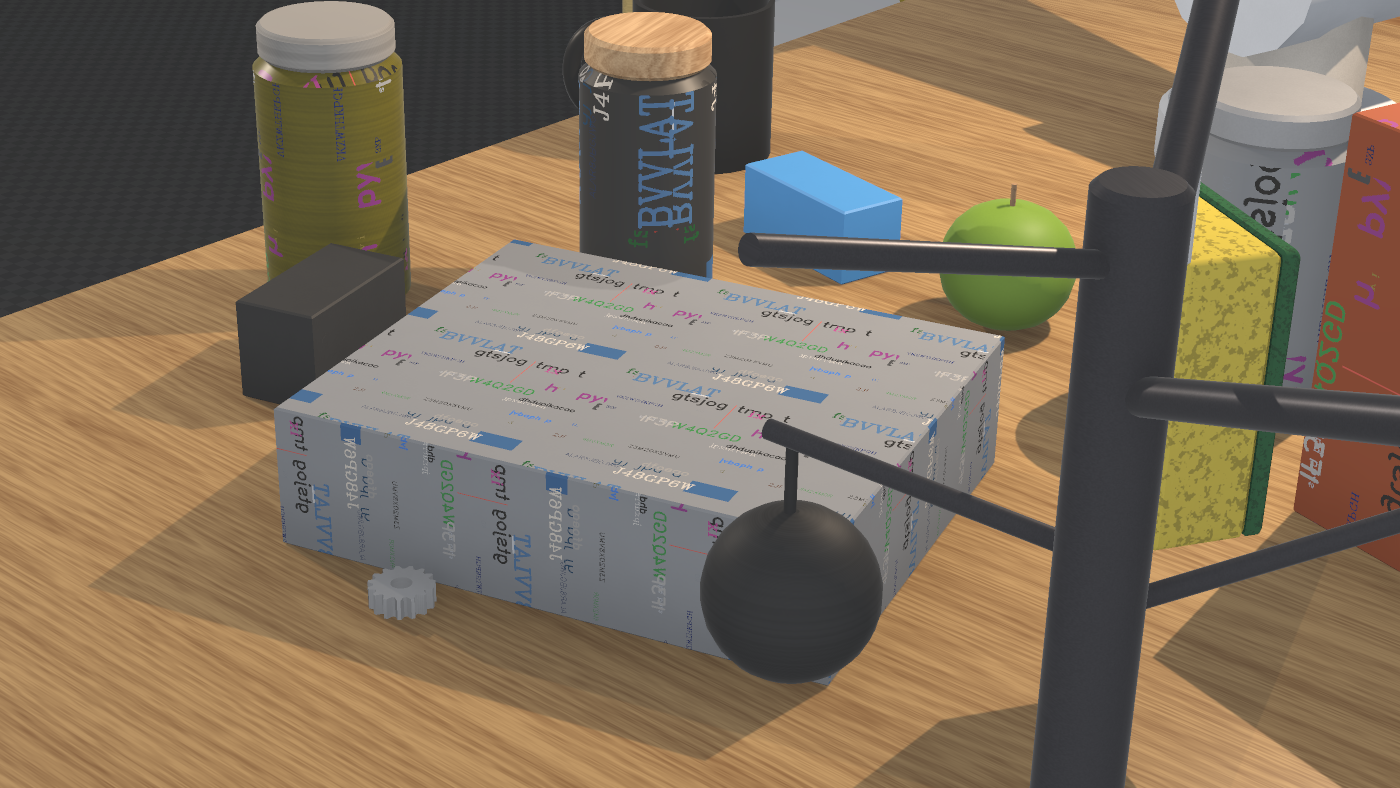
**How far is the jar at (648, 141) from where the picture was taken? Round it.**
40 inches.

**How far is pixel (704, 82) from where the picture was taken? Round it.**
40 inches.

**How far is pixel (1099, 54) from where the picture was taken? Round it.**
55 inches.

**How far is the ball at (791, 592) from where the picture was taken? Round it.**
24 inches.

**How far is the gear at (401, 592) from where the picture was taken? Round it.**
32 inches.

**How far is pixel (1287, 359) from where the picture was taken? Round it.**
37 inches.

**Depth estimate for pixel (848, 599), please. Round it.**
24 inches.

